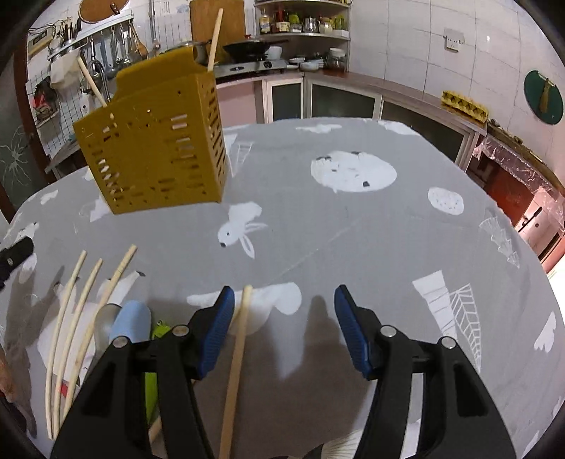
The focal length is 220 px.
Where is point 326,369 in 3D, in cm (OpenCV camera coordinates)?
(2.5, 8.2, 10.9)

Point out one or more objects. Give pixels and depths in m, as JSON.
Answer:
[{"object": "yellow slotted holder", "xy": [155, 148], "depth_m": 0.167}, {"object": "bench", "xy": [352, 240], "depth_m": 0.177}]

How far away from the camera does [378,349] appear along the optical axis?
0.227 ft

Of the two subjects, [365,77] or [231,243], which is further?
[365,77]

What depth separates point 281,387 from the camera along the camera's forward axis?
103 mm

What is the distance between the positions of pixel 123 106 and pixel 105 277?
15.8 centimetres

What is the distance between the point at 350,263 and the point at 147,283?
6.50 inches

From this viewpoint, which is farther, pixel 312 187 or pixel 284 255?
pixel 312 187

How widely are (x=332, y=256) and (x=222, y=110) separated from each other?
115.4cm

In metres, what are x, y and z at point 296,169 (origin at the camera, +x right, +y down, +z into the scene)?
(0.016, -0.073, 0.250)

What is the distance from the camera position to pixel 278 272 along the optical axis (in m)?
0.158

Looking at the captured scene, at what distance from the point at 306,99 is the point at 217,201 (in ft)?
4.405

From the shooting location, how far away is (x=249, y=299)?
143 mm

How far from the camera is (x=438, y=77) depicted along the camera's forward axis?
2.926 ft

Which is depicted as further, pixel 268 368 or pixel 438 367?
pixel 268 368

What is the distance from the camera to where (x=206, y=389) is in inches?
3.93

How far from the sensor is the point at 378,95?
0.873 m

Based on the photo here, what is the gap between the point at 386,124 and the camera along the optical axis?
14.79 inches
